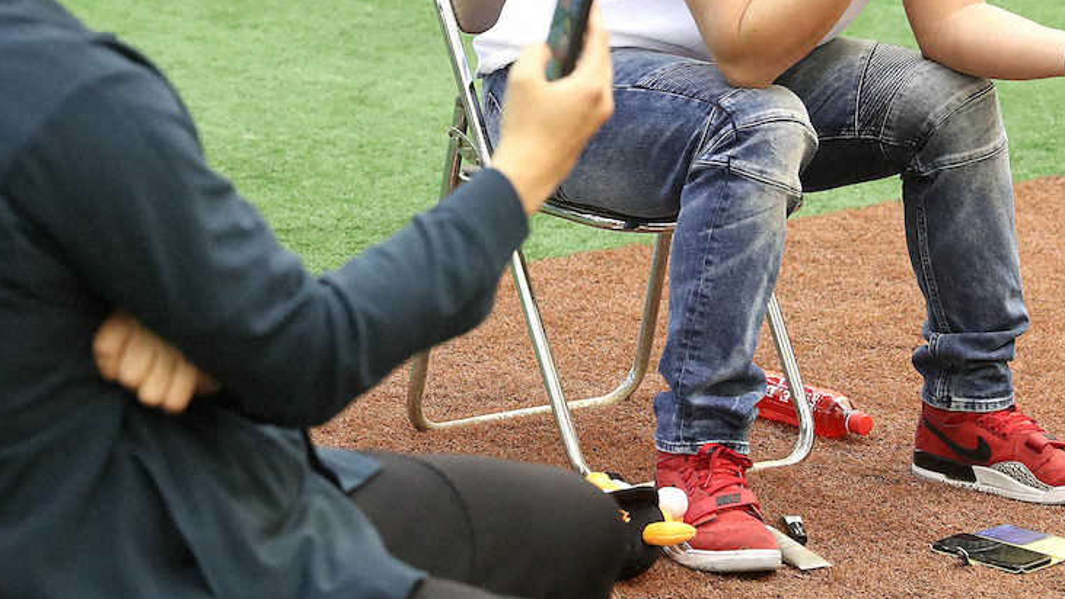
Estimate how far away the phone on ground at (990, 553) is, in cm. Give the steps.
Edge pixels: (940, 538), (1041, 568)
Real span ≈ 17.1 cm
Apparent span = √((1041 − 940)² + (568 − 538)²) = 105 px
Focal length ≈ 2090 px
Depth = focal length × real span / apparent span = 2090 × 17.1 / 105 = 340.4 cm
